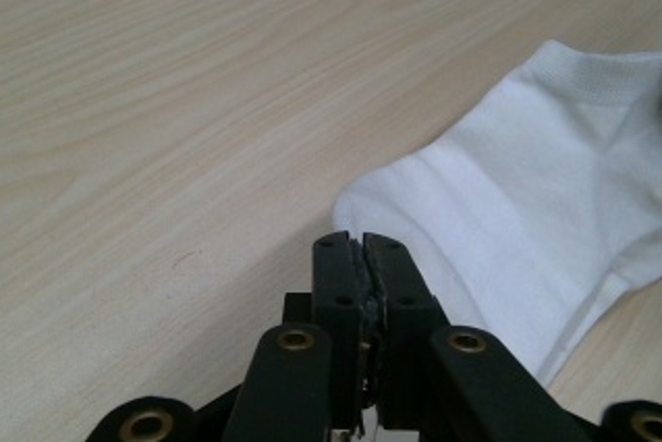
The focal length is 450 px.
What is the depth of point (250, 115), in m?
0.208
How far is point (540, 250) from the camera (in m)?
0.166
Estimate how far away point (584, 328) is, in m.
0.173
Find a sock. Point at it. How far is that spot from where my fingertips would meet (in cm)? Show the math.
Where the fingertips would meet: pixel (356, 279), depth ~ 11.4 cm
Sock: pixel (530, 208), depth ~ 17.8 cm
Forward = object depth - fingertip depth = 17.8 - 11.4 = 6.4 cm
Right of the fingertips ~ 7.5 cm
Down from the fingertips ~ -2.4 cm
Total distance = sqrt(forward**2 + right**2 + down**2) = sqrt(6.4**2 + 7.5**2 + (-2.4)**2) = 10.1 cm
